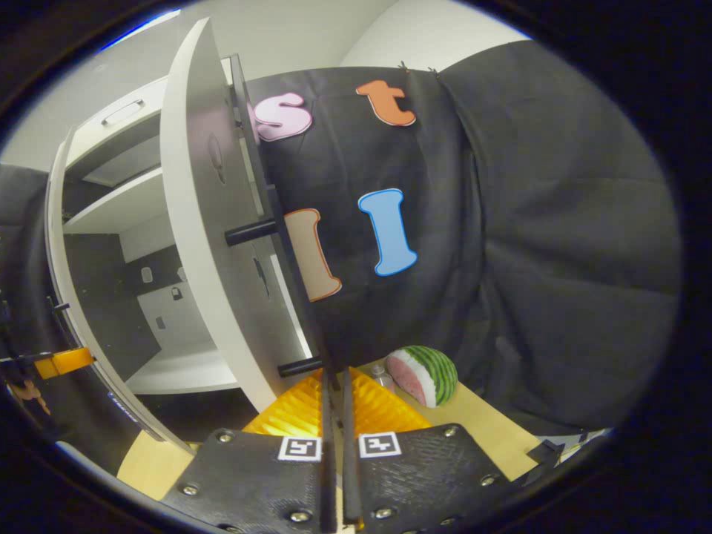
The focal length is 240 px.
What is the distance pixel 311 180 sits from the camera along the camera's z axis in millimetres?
570

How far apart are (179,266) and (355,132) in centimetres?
60.9

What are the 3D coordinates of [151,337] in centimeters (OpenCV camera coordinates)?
(-51.6, 20.3, 41.1)

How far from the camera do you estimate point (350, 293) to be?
2.065ft

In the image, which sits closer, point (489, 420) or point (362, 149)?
point (489, 420)

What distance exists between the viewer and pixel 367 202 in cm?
60.1

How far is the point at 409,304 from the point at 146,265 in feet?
2.361

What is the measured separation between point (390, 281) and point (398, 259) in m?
0.072

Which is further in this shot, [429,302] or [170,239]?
[429,302]

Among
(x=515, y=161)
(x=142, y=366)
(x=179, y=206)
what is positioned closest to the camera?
(x=179, y=206)

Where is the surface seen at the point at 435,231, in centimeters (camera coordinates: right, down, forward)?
(22.5, -11.2, 63.4)

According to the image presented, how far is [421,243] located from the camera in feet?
2.108

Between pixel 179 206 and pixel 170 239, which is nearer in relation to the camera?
pixel 179 206

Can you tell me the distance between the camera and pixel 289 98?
52.8cm

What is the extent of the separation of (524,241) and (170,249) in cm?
87.7

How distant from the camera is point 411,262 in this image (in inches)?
25.56

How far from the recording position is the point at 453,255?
0.655 metres

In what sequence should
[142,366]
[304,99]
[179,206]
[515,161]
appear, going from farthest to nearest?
[304,99] > [515,161] > [142,366] > [179,206]

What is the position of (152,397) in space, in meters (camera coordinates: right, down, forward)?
(-0.459, 0.347, 0.308)

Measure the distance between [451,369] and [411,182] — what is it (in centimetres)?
58.3

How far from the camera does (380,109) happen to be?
0.568 m

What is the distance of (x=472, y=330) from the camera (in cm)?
81.9

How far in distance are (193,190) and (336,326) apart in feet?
2.017
